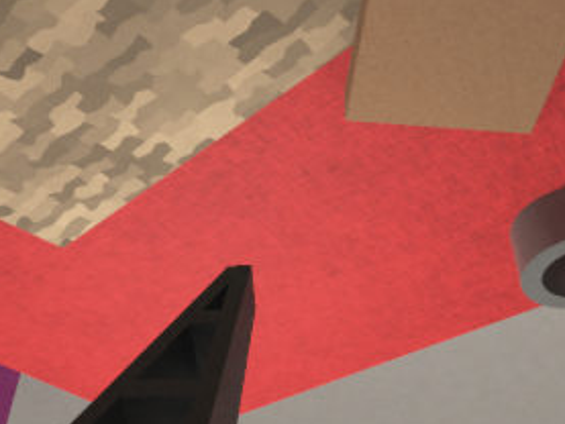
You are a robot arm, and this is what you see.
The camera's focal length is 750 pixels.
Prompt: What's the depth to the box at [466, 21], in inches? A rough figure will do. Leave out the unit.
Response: 16

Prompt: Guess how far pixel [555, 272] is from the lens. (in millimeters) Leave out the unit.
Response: 629

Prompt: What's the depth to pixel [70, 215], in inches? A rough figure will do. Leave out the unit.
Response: 24

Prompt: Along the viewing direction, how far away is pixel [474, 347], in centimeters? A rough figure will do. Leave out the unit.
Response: 254

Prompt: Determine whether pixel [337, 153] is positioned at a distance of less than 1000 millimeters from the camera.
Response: yes

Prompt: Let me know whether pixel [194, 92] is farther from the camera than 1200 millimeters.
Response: no

